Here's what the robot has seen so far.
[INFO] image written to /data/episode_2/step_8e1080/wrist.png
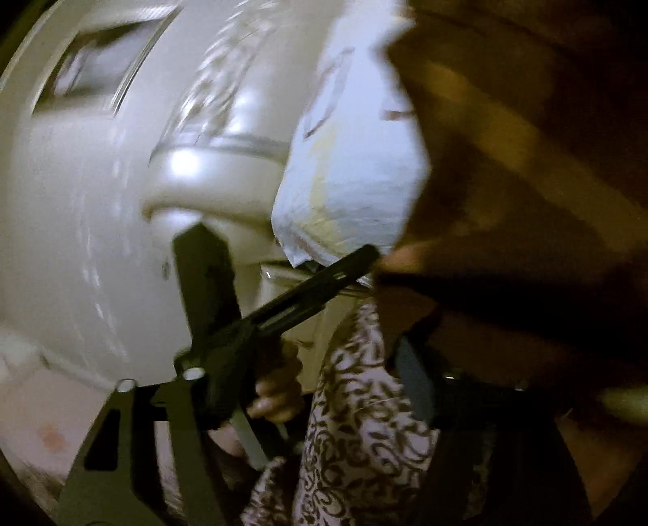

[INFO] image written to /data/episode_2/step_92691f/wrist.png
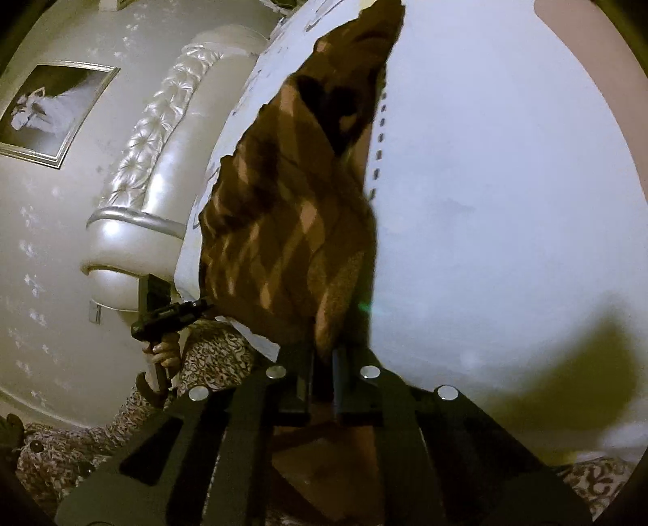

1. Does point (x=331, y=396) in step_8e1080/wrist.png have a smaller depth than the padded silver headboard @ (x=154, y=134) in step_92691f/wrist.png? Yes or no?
yes
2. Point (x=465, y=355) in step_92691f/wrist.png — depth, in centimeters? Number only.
7.4
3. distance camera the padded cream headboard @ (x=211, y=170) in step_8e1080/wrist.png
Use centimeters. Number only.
72.1
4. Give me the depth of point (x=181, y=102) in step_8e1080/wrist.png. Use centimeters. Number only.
74.0
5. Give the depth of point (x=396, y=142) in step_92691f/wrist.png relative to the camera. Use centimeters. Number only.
12.5
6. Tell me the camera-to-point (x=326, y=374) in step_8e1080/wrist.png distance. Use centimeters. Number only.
16.4
